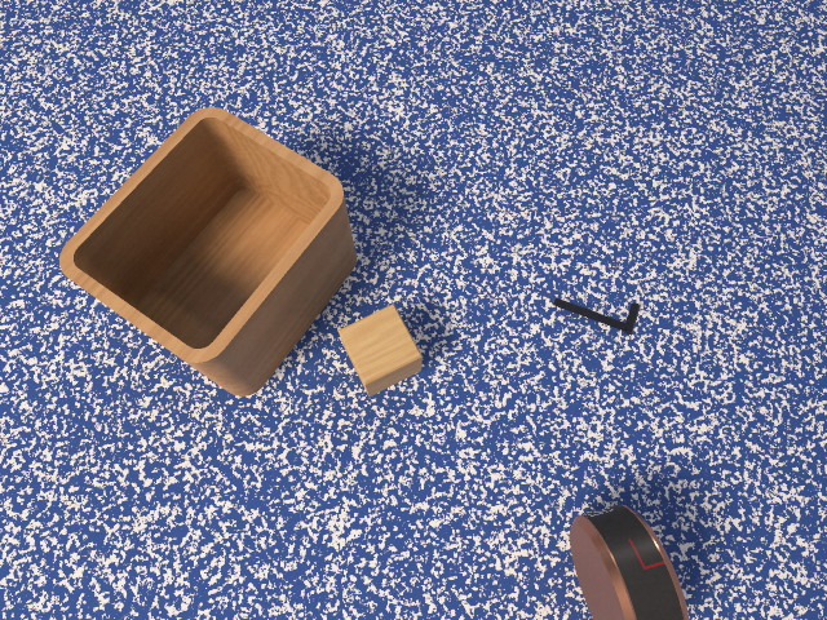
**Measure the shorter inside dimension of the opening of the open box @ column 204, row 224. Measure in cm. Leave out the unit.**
10.9

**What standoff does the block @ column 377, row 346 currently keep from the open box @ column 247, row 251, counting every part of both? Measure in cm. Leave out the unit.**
3.2

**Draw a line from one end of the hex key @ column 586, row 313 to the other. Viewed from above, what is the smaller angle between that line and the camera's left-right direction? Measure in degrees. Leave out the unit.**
22

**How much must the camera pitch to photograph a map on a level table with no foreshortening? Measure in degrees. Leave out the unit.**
20

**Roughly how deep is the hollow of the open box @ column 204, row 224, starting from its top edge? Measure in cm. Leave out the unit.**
9.1

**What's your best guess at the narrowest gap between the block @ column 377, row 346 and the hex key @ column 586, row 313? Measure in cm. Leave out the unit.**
11.5

